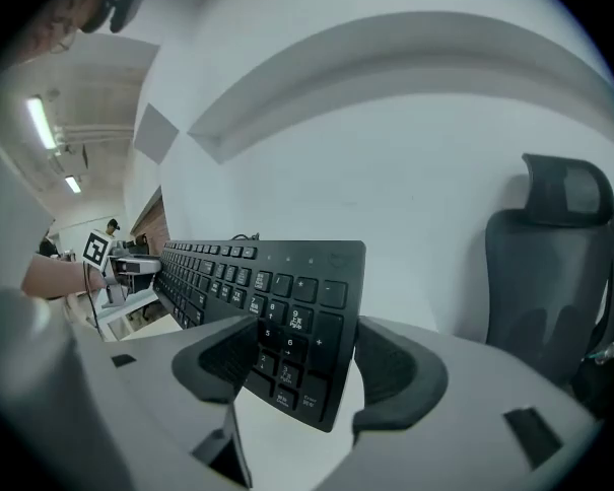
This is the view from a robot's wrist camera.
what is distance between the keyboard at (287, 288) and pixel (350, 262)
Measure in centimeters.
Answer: I'd say 5 centimeters.
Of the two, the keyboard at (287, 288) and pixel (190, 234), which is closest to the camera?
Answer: The nearer one is the keyboard at (287, 288).
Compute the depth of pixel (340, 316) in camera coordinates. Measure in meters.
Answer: That's 0.09 meters.
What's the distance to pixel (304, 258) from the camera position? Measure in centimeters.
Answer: I'd say 11 centimeters.
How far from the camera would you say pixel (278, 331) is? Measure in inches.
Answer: Depth: 4 inches.
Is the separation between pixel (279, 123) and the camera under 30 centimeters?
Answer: nope
